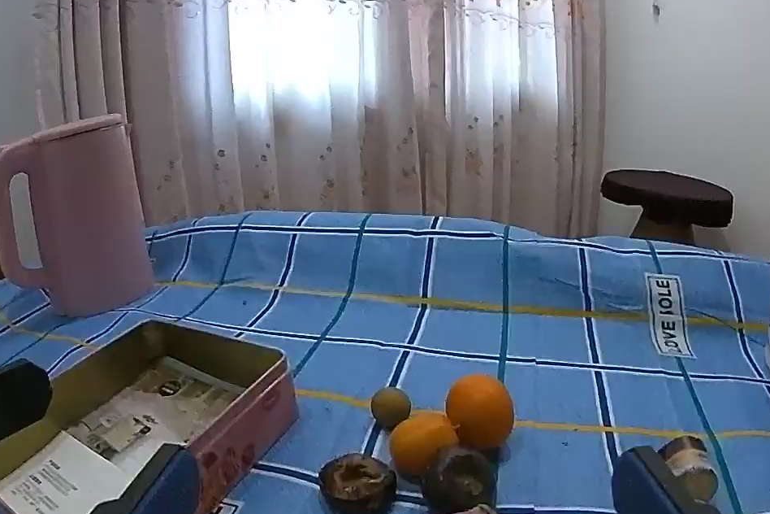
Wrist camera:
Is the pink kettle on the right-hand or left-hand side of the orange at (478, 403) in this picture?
left
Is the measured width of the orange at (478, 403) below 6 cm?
yes
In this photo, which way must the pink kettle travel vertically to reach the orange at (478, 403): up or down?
down
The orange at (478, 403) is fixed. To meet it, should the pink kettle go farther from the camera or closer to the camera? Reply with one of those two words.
closer
